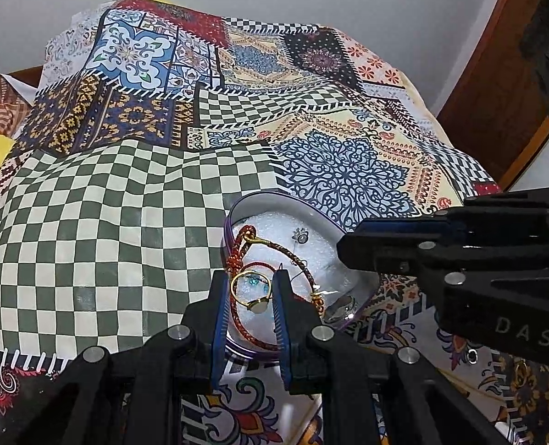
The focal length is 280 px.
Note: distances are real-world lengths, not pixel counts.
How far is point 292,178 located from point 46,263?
19.1 centimetres

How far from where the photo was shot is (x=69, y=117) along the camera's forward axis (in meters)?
0.215

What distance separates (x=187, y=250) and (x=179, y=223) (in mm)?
20

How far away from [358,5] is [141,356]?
162.8 cm

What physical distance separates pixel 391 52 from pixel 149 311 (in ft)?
6.082

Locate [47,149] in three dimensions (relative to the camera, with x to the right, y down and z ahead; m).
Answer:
(-0.214, -0.068, 0.196)

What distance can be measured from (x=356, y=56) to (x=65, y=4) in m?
1.175

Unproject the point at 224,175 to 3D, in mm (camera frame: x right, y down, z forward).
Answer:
(-38, -36, 213)

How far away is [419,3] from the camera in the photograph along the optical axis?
1117 mm

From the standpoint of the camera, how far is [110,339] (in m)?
0.125

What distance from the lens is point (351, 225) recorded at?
21.5 cm

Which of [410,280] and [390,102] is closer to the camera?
[410,280]

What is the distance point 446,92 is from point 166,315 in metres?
2.369

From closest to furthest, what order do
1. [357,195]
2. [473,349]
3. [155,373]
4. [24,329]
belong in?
[155,373] < [24,329] < [473,349] < [357,195]

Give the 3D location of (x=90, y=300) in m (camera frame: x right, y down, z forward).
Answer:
(-0.104, 0.046, 0.132)

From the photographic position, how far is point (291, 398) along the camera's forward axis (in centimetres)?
13.8

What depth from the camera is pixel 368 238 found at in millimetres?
124

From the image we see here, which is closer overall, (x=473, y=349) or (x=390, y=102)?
(x=473, y=349)

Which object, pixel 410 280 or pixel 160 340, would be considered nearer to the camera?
pixel 160 340

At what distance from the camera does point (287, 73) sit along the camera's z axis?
18.34 inches

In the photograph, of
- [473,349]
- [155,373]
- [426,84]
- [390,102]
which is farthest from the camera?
[426,84]

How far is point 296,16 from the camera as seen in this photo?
43.25 inches

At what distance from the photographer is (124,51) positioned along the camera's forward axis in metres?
0.294
